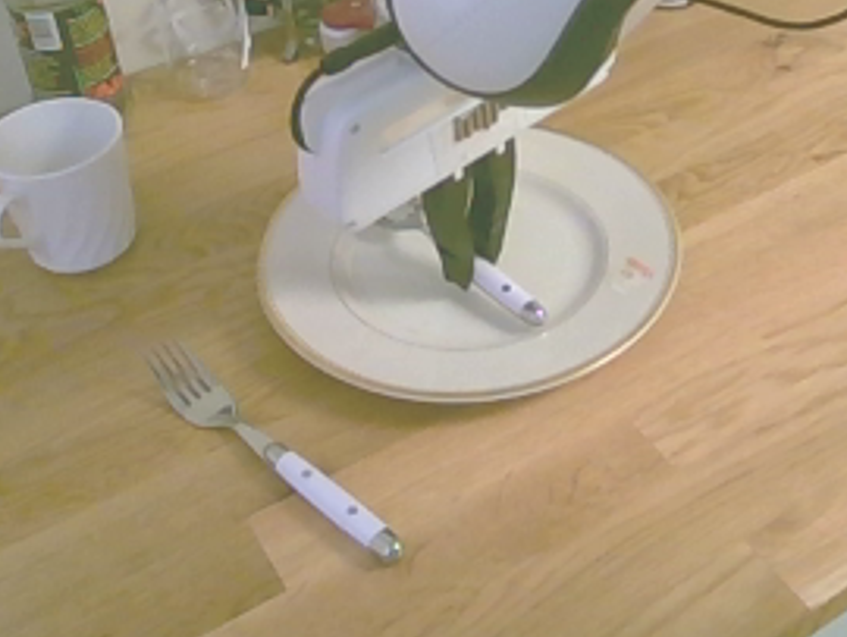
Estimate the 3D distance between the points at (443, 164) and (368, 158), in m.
0.06
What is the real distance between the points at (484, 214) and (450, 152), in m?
0.08
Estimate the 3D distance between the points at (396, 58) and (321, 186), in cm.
7.4
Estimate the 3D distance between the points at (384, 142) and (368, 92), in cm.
3.5
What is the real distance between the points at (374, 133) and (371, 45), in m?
0.04
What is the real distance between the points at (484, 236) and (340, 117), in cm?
17.4
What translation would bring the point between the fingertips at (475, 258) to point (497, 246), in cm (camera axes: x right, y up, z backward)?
1.4, 0.8, 0.8
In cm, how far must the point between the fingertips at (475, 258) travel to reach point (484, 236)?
2.0
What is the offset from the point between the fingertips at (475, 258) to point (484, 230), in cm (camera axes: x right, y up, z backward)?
0.6, 1.8, 1.6
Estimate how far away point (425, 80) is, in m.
0.61
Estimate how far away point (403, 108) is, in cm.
60.9
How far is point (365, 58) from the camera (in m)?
0.59
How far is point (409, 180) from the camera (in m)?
0.64
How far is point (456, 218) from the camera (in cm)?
69.5
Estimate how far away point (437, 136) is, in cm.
63.8
